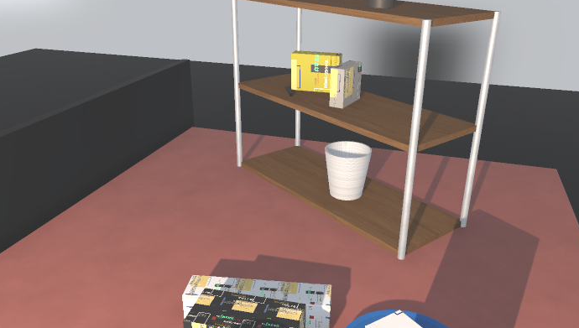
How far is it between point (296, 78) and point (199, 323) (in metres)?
0.584

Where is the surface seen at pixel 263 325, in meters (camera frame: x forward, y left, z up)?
(0.571, 0.028, -0.180)

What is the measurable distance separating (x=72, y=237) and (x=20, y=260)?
88 mm

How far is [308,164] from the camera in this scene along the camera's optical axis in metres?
1.146

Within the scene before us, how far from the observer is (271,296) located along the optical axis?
67.1 cm

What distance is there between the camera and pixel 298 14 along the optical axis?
1131 mm

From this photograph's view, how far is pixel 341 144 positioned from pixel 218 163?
311 mm

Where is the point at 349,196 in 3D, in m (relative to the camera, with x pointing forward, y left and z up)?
(0.983, -0.115, -0.063)

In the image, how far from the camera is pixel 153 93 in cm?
120.7

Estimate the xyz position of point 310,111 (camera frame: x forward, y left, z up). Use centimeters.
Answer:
(91.8, -3.8, 9.4)

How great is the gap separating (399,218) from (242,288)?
14.13 inches

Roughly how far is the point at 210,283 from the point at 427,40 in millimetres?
438

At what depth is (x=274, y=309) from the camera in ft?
1.959

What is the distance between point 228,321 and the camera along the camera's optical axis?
0.577 metres

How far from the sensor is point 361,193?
0.998 metres

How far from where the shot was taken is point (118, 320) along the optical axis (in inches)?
26.96

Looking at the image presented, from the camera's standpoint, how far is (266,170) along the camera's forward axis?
43.91 inches
